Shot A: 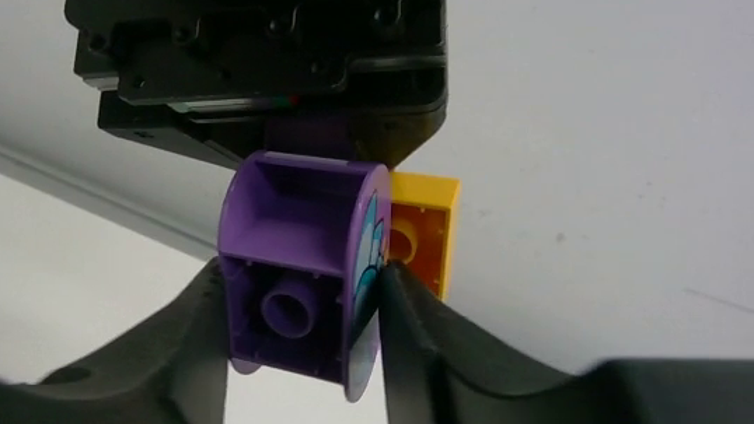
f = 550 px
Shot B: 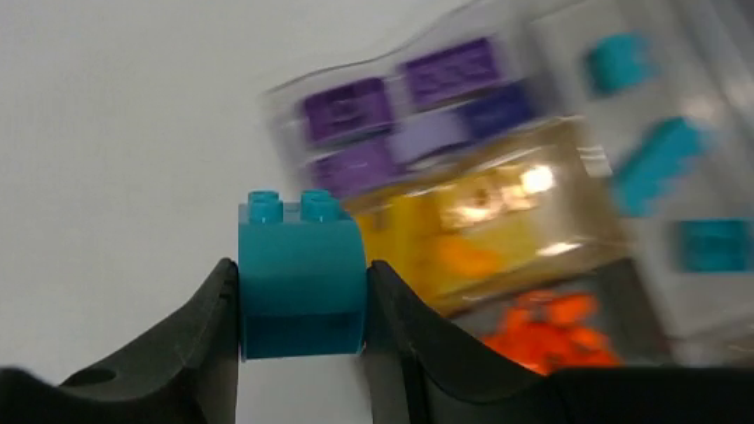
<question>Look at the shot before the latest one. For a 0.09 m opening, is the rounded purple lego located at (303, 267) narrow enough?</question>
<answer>Yes.</answer>
